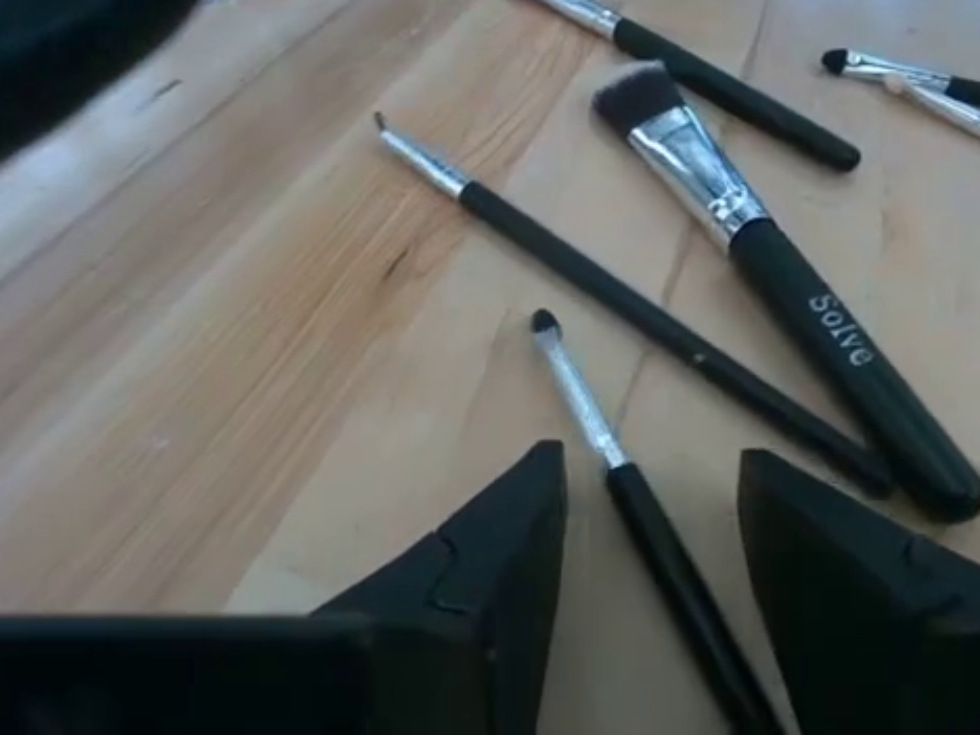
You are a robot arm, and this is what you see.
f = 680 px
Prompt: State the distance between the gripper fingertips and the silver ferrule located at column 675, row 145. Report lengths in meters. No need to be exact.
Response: 0.08m.

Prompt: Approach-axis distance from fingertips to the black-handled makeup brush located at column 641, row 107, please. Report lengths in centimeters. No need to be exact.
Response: 8cm.

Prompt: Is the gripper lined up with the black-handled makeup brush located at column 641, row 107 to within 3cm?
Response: Nope.

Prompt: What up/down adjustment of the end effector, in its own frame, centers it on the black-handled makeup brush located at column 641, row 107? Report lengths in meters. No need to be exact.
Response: 0.06m up.

